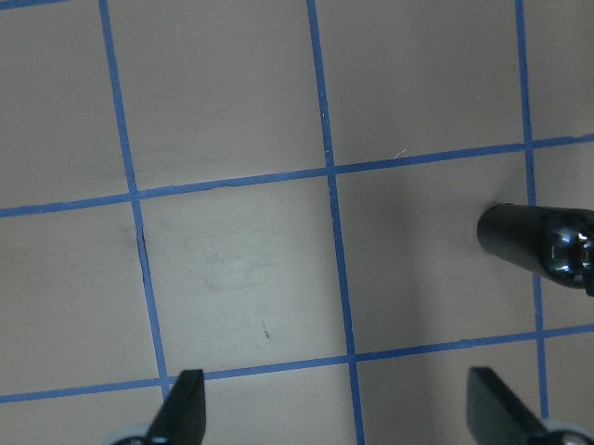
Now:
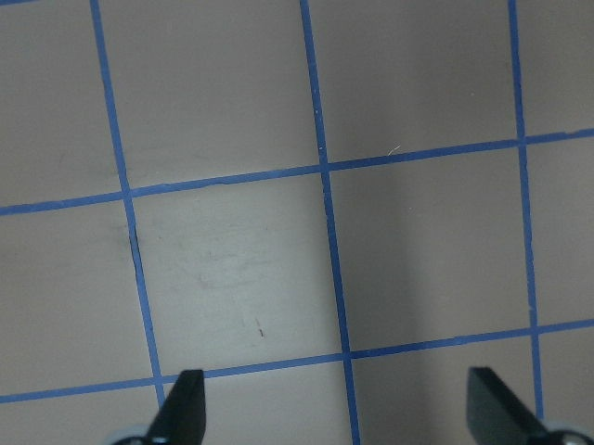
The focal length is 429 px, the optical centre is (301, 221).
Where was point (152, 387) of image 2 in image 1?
[158, 387]
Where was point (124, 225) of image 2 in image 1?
[132, 227]
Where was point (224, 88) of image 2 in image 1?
[231, 91]
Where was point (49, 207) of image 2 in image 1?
[57, 208]
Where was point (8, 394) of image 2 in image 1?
[15, 393]
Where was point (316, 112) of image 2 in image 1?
[323, 115]
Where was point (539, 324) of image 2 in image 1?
[545, 328]
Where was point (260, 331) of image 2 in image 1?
[265, 333]
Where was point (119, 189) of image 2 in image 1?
[126, 191]
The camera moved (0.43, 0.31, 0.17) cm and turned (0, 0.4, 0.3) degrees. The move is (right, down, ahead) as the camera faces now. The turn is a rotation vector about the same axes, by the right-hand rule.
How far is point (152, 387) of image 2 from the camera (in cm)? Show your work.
Same point in image 1: (158, 387)
Lens distortion: small
With the camera's turn undone = (158, 387) rotated by (0, -0.4, -0.3) degrees = (156, 388)
Disparity in x = 156 − 152 = 4 px, too small to triangulate
Depth by eye ≈ 54.3 cm
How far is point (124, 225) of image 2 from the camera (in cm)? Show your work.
Same point in image 1: (132, 227)
Lens distortion: small
With the camera's turn undone = (132, 227) rotated by (0, -0.4, -0.3) degrees = (129, 228)
Disparity in x = 129 − 124 = 5 px, too small to triangulate
Depth by eye ≈ 52.1 cm
